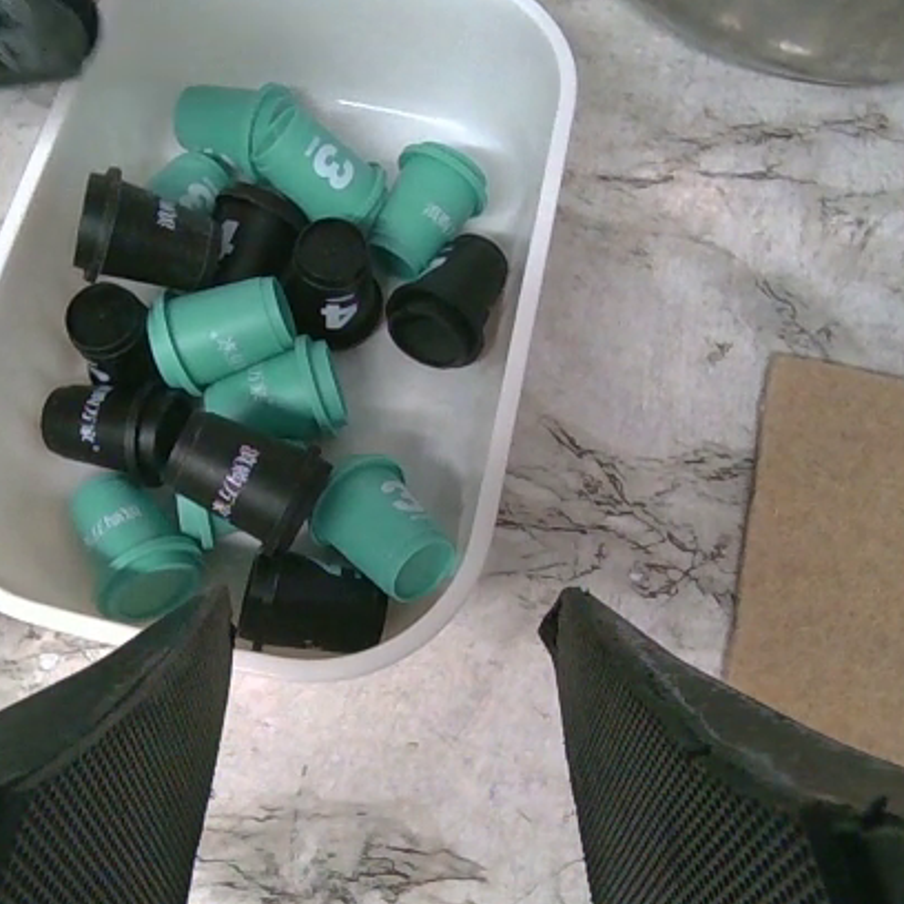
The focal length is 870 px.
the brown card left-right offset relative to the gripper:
right: 6.8 inches
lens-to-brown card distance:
11.6 inches
